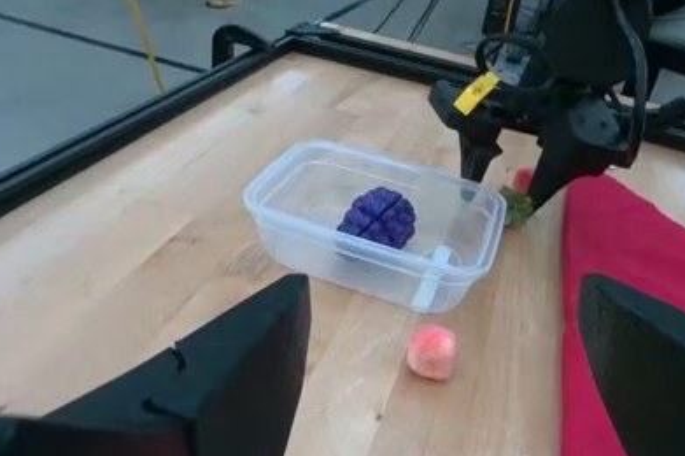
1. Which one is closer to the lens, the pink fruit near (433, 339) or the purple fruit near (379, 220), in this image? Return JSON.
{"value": "pink fruit"}
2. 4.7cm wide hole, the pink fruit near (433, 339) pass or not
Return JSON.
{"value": true}
